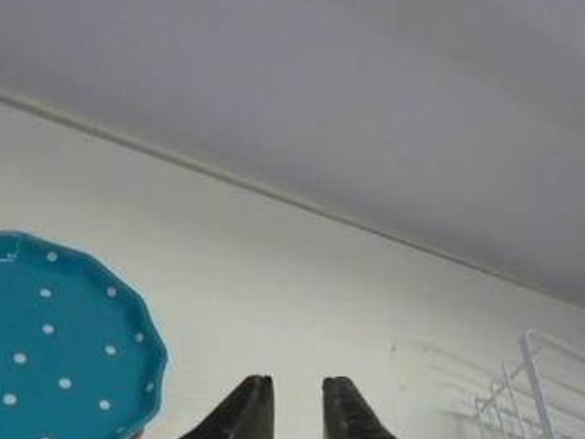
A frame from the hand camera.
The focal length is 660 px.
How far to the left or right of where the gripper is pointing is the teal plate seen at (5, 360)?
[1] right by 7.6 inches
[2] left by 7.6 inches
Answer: 2
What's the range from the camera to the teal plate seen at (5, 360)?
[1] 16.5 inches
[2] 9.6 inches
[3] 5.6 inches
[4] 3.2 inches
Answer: 1
